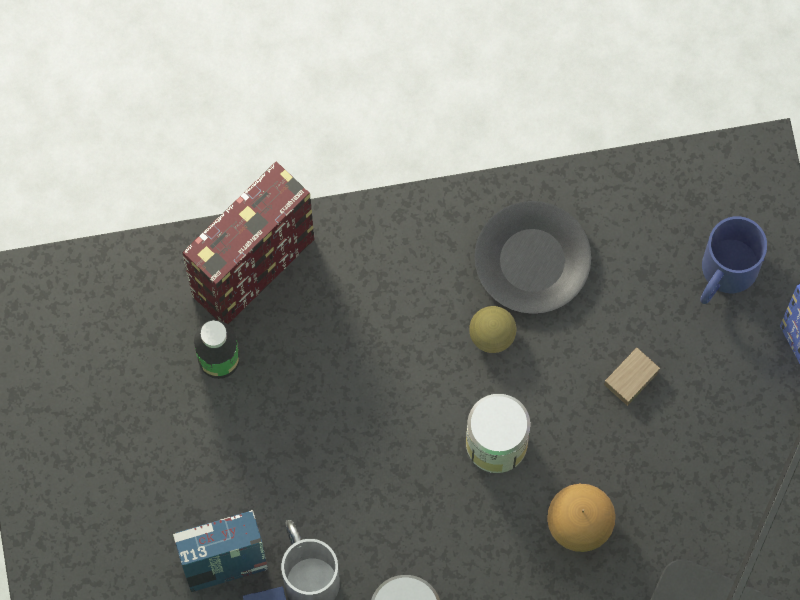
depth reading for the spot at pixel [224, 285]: 4.13 m
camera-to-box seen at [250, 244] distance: 4.10 m
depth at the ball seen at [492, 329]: 4.23 m
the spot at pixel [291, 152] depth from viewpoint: 5.10 m
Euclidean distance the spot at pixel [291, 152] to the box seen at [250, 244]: 1.01 m
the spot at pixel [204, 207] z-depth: 5.08 m
